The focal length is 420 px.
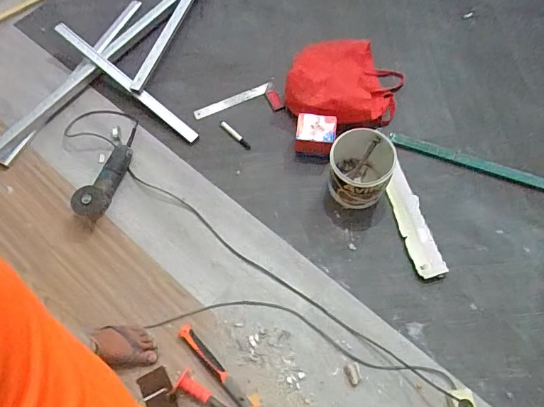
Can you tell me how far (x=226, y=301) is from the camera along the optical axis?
1.196 m

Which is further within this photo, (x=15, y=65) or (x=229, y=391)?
(x=15, y=65)

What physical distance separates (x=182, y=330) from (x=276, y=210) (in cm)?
44.9

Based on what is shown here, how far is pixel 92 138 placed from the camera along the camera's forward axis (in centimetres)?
139.6

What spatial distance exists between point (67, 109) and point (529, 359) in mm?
1583

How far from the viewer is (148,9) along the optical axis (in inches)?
61.24

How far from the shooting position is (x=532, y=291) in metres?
1.158

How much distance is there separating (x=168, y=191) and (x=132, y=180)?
5.06 inches

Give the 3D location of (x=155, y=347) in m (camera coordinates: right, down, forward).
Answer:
(-0.320, 0.398, 1.148)

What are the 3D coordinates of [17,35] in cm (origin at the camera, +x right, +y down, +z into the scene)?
(-96.7, -64.0, 158.2)

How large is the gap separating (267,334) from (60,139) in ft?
3.085

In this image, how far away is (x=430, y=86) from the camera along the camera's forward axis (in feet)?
4.698

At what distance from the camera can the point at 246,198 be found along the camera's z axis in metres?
1.330

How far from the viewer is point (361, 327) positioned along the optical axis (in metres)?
1.144

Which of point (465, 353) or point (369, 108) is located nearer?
point (465, 353)

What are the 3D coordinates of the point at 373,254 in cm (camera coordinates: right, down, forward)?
(29.8, 15.1, 121.9)

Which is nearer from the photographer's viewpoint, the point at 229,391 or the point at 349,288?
the point at 229,391

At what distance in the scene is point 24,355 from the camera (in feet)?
0.668

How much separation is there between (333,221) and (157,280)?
55.4 cm

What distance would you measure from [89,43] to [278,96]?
2.289 feet

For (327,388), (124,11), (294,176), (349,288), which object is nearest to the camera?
(327,388)

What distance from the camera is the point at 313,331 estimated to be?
1.154m

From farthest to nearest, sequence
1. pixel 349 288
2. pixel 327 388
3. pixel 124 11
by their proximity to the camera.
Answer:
pixel 124 11
pixel 349 288
pixel 327 388
